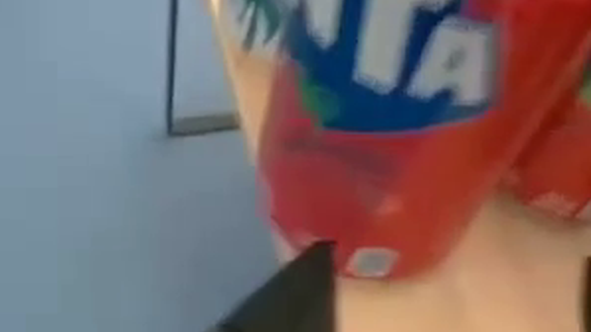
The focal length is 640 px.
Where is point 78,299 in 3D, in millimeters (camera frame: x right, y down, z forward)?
(-99, 62, 319)

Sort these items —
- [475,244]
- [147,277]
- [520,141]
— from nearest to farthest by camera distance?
[520,141], [475,244], [147,277]

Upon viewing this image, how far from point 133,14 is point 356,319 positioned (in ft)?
1.038

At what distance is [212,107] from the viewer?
39.8cm

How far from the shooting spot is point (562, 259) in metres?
0.192

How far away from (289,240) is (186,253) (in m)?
0.173

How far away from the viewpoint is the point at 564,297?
0.184m

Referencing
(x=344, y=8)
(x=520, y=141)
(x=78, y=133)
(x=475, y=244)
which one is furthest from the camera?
(x=78, y=133)

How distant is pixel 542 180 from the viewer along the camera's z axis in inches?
7.09

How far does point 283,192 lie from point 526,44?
0.262 ft

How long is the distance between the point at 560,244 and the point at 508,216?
0.019 m

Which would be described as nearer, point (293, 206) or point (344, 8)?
point (344, 8)

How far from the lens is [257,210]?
36.2 centimetres

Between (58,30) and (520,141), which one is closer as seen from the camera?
(520,141)

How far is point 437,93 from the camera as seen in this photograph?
119mm

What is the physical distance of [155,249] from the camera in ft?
1.114

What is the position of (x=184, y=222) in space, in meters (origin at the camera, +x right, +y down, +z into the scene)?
(-0.056, 0.030, 0.352)

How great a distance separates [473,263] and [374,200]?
0.184 ft

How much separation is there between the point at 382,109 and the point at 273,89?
0.130 ft

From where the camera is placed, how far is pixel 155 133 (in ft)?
1.254

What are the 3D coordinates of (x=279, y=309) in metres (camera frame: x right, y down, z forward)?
(-0.002, 0.018, 0.081)

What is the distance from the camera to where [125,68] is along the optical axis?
0.406 m
